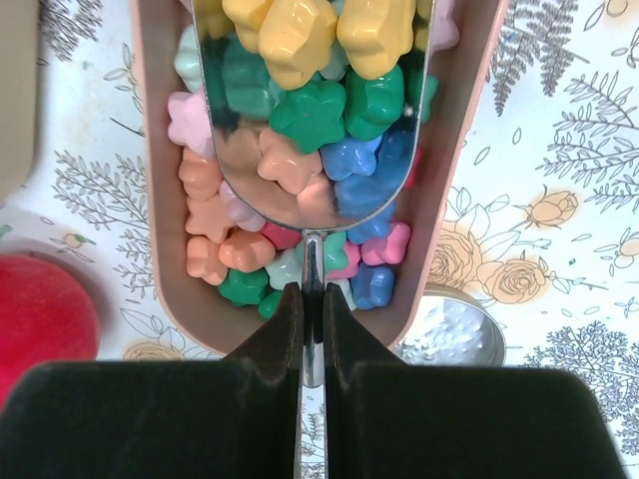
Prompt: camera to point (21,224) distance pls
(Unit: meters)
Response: ~0.19 meters

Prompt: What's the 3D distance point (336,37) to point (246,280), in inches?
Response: ~4 inches

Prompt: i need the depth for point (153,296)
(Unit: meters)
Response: ~0.21 meters

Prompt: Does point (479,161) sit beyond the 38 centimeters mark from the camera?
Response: nope

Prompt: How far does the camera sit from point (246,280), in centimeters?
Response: ~17 centimeters

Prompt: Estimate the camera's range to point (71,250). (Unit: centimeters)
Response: ~20 centimeters

